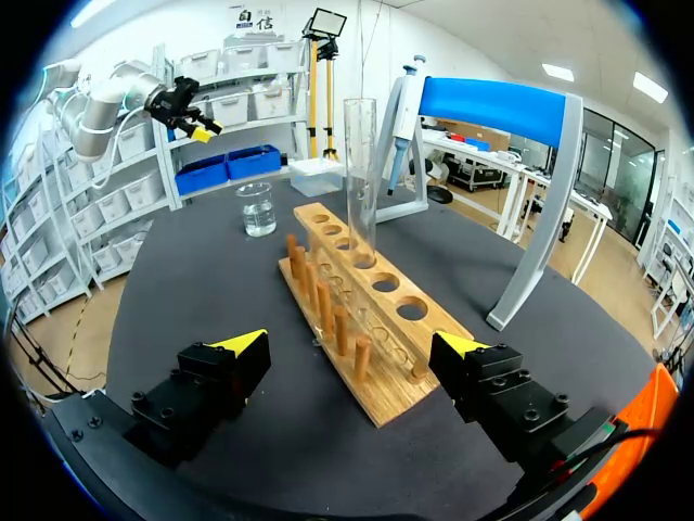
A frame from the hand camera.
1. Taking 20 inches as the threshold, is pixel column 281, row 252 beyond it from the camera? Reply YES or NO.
NO
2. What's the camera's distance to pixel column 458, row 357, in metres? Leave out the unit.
0.082
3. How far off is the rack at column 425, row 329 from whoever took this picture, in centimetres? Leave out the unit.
13.0
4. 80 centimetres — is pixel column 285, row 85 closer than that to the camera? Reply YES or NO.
NO
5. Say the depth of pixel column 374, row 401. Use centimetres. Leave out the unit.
15.3
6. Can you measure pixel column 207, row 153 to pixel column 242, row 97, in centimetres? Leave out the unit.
83.8
